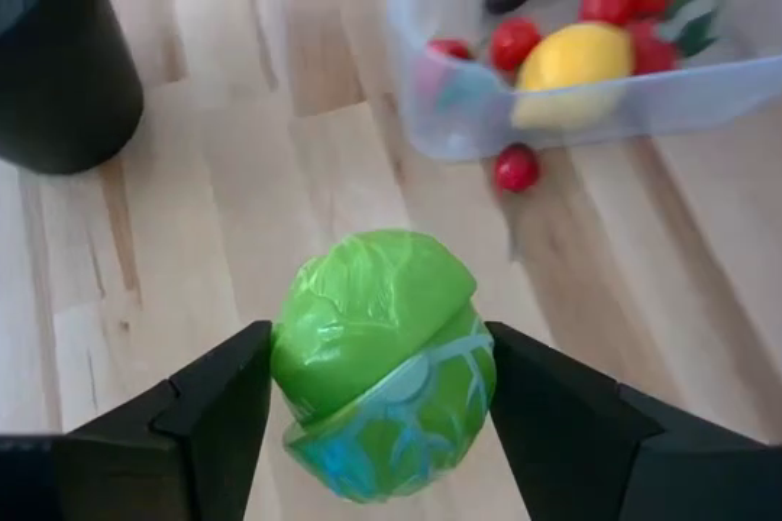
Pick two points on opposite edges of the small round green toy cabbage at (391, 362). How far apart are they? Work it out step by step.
True size: about 4.3 cm
Endpoints: (279, 382), (491, 346)
Size in pixels = sqrt((491 - 279)^2 + (382 - 346)^2) = 215 px
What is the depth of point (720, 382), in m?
0.195
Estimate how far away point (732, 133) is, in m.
0.226
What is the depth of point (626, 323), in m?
0.203
